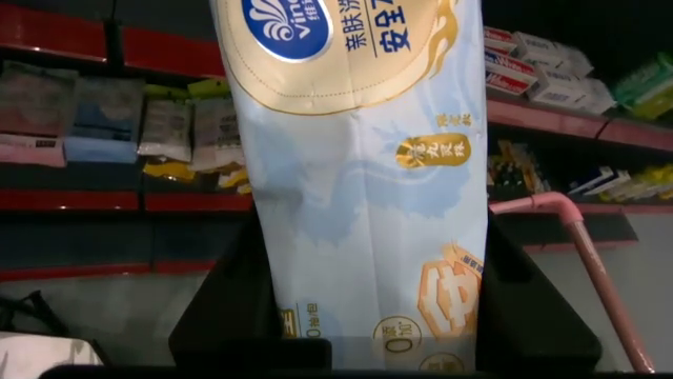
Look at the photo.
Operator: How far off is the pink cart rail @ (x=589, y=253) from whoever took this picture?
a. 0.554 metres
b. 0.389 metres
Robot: a
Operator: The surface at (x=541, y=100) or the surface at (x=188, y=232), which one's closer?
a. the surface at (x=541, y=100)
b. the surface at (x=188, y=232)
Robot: a
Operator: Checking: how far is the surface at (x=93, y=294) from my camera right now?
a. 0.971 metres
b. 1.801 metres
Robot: a
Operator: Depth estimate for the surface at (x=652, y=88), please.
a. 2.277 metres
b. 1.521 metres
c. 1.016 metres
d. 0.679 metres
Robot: d
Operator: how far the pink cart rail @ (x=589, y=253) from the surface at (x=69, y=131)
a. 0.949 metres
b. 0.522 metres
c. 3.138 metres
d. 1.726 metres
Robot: a
